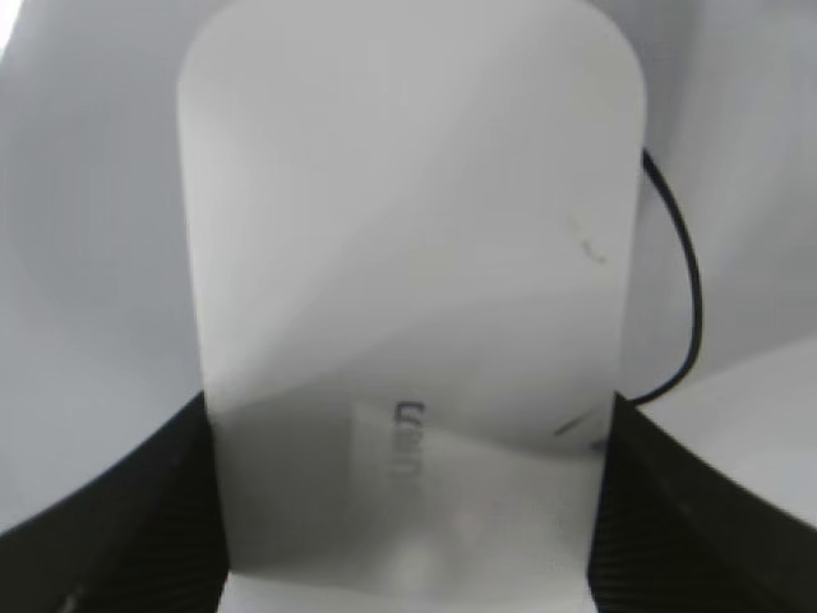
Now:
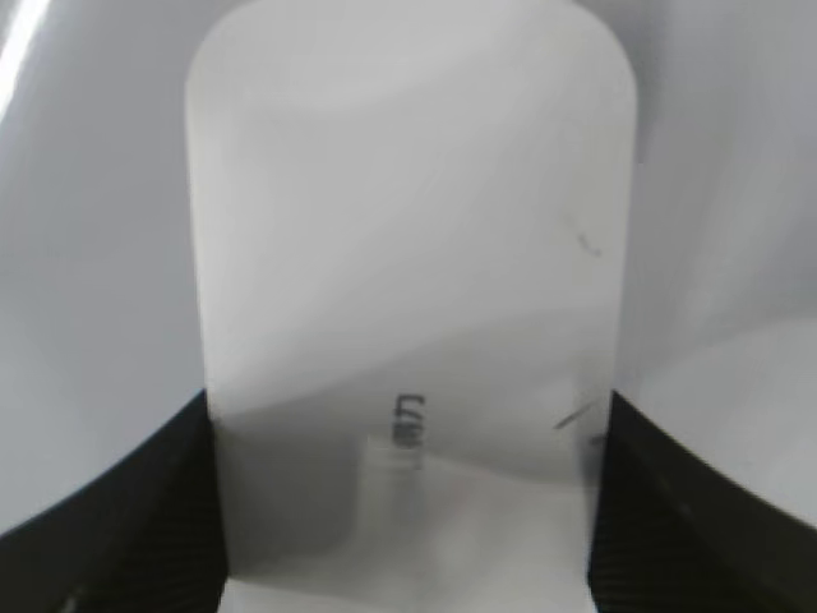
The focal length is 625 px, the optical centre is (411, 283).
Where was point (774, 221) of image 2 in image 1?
out of view
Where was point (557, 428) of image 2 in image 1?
moved
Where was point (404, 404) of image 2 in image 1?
moved
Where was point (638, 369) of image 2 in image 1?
out of view
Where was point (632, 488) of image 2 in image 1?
on the gripper
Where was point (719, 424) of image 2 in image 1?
out of view
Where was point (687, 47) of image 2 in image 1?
out of view
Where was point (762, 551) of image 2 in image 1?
on the gripper
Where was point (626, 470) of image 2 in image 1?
on the gripper
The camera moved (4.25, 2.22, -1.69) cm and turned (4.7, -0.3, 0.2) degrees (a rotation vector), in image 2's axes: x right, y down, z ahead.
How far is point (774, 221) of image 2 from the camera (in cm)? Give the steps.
Match in image 1: out of view, so can't triangulate
Depth by eye ≈ 12.5 cm
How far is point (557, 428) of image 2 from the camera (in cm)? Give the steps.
Match in image 1: it moved, so can't triangulate
Depth by eye ≈ 9.4 cm
